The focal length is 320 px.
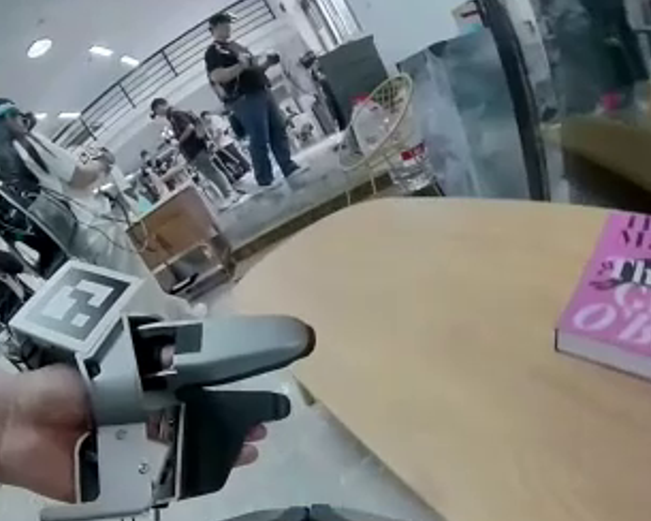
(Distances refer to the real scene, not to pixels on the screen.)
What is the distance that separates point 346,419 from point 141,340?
22.5cm

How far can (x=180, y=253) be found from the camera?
2.288 m

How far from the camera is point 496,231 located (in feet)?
1.635

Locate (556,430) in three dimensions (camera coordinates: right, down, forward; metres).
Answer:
(0.189, 0.125, 0.203)

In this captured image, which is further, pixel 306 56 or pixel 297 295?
pixel 306 56

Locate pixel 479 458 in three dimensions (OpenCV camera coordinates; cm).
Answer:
(12.8, 15.2, 21.3)

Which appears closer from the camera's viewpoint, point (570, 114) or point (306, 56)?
point (570, 114)

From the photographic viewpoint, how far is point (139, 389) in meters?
0.140

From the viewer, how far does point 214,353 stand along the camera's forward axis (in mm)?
158

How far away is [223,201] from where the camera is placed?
159.71 inches

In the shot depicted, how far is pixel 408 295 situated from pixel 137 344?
0.369 metres

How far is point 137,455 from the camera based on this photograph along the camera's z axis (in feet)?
0.433

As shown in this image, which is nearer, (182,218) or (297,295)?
(297,295)

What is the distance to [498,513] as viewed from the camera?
16.8 centimetres

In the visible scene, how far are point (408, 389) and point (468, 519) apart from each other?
0.145 metres

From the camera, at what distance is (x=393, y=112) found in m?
1.948

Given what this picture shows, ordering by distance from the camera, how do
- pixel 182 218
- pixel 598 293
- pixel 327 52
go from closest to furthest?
pixel 598 293
pixel 182 218
pixel 327 52

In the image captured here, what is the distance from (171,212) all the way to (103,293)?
7.183ft

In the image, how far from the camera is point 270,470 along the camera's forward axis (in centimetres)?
78.3

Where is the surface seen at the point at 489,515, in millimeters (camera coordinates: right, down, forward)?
(123, 175, 169)

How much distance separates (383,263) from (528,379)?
33.6 centimetres

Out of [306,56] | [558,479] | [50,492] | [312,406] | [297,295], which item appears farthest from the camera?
[306,56]

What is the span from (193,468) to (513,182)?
171.2 centimetres
